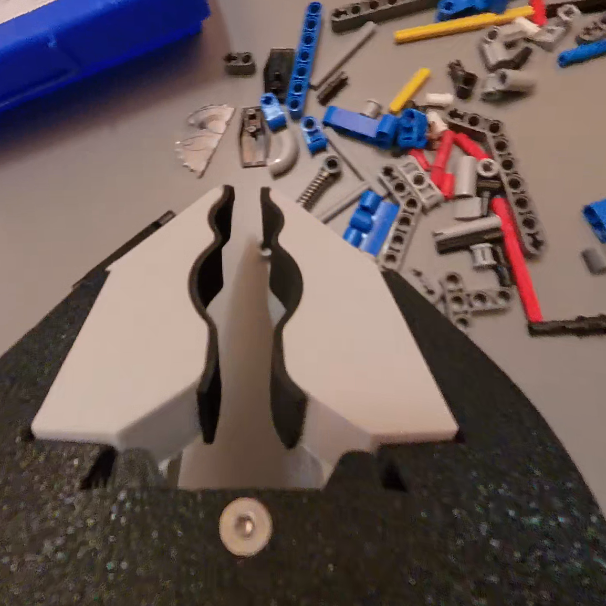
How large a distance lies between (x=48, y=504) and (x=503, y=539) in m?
0.058

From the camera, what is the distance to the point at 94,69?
0.177 meters

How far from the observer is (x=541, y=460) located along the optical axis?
0.070 meters

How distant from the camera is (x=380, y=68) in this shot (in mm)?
182

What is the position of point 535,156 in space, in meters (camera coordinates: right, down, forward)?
(0.090, -0.061, 0.176)

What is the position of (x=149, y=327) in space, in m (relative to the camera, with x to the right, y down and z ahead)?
(-0.031, 0.004, 0.080)

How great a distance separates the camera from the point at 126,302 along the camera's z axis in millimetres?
85

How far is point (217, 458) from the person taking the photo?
0.178 m

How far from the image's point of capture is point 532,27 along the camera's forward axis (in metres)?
0.173

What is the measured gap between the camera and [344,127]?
17.4cm

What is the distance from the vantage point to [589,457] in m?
0.170

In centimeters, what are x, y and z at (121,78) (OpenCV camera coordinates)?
(-9.4, -11.6, 18.9)

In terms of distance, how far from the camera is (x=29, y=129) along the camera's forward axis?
7.53 inches
